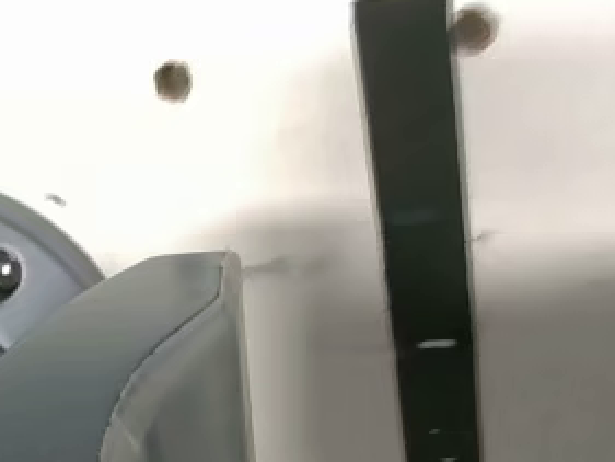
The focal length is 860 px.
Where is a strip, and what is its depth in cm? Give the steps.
Pixel: (423, 287)
Endpoints: (386, 278), (469, 271)
Size in the image = √((469 - 386)² + (278 - 271)²) = 83 px
True size ≈ 1.9 cm
Distance = focal length × true size / size in the image = 860 × 1.9 / 83 = 19.7 cm
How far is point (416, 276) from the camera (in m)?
0.201
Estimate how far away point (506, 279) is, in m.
0.197
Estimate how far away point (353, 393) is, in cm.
21.7
